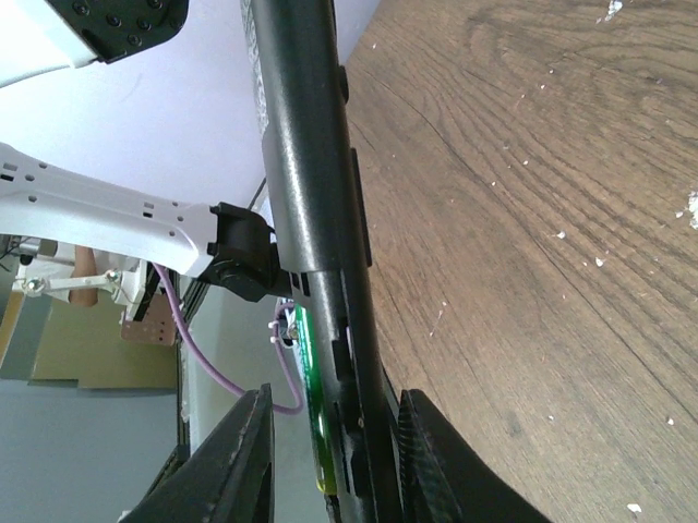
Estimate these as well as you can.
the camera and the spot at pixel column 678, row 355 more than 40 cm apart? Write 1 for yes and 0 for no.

0

